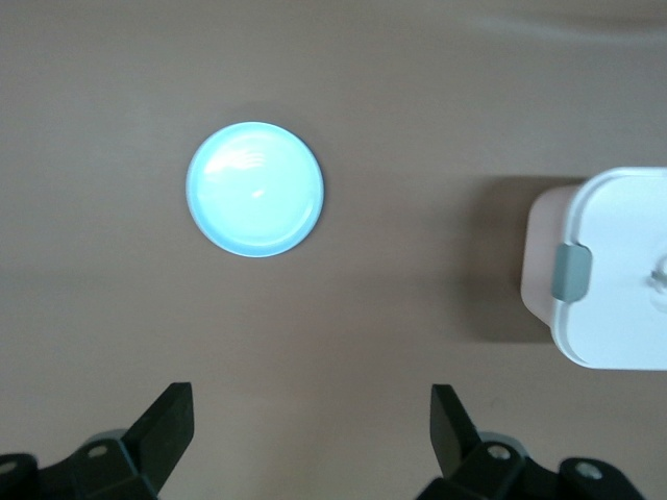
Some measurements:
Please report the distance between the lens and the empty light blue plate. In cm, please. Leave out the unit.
56.9
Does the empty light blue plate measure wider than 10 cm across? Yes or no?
Yes
